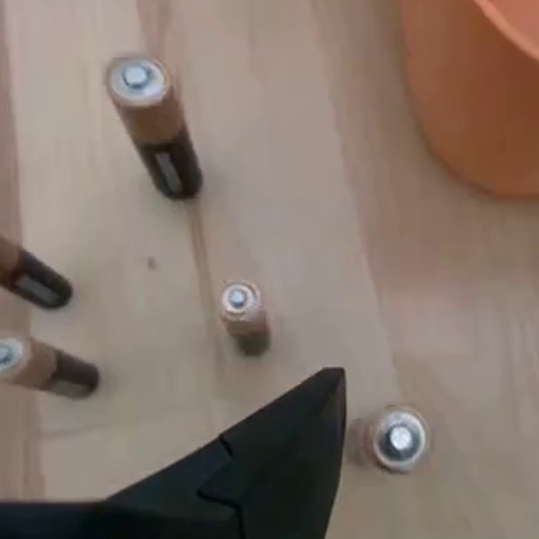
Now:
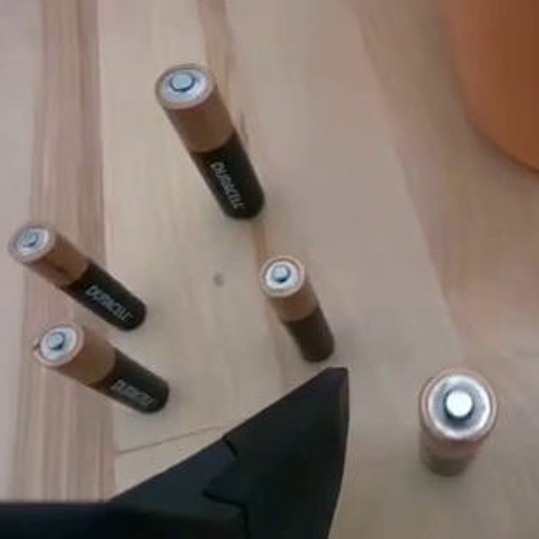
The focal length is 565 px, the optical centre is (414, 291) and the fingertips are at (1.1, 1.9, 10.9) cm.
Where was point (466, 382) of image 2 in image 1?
[407, 419]
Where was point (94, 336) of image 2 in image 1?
[38, 344]
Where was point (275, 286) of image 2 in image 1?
[232, 309]
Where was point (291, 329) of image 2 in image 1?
[236, 335]
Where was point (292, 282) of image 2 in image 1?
[249, 307]
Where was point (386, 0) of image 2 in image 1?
out of view
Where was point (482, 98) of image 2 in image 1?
[436, 119]
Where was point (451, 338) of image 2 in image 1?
[381, 336]
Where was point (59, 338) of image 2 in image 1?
[5, 351]
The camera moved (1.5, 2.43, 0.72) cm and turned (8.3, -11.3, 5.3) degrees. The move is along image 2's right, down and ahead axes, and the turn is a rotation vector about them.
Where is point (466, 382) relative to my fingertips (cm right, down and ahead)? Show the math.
Match in image 1: (407, 419)
Lens distortion: small
With the camera's turn undone = (407, 419) rotated by (-8.3, 11.3, -5.3) degrees = (539, 507)
Shift in y = 507 − 382 = 125 px
Pixels from centre = 507 − 291 = 216 px
Depth = (focal length × move down − pixels from centre × move ahead) / shift = (565 × 2.43 − 216 × 0.72) / 125 = (1372.95 − 155.52) / 125 = 1217.43 / 125 = 9.7 cm
Right of the camera = (x − centre x) × depth / focal length = (466 − 414) × 9.7 / 565 = 0.9 cm
Down from the camera = (y − centre y) × depth / focal length = (382 − 291) × 9.7 / 565 = 1.6 cm
Offset = (right, down, depth) − fingertips = (0.9, 1.6, 9.7) − (1.1, 1.9, 10.9) = (-0.2, -0.3, -1.2) cm
Between the fingers? yes
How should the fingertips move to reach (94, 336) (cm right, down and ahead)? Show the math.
Match in image 1: (38, 344)
Lens distortion: small
With the camera's turn undone = (38, 344) rotated by (-8.3, 11.3, -5.3) degrees = (184, 446)
Shift in y = 446 − 336 = 110 px
Pixels from centre = 446 − 291 = 155 px
Depth = (focal length × move down − pixels from centre × move ahead) / shift = (565 × 2.43 − 155 × 0.72) / 110 = (1372.95 − 111.6) / 110 = 1261.35 / 110 = 11.5 cm
Right of the camera = (x − centre x) × depth / focal length = (94 − 414) × 11.5 / 565 = -6.5 cm
Down from the camera = (y − centre y) × depth / focal length = (336 − 291) × 11.5 / 565 = 0.9 cm
Offset = (right, down, depth) − fingertips = (-6.5, 0.9, 11.5) − (1.1, 1.9, 10.9) = (-7.6, -1.0, 0.6) cm
Between the fingers? no
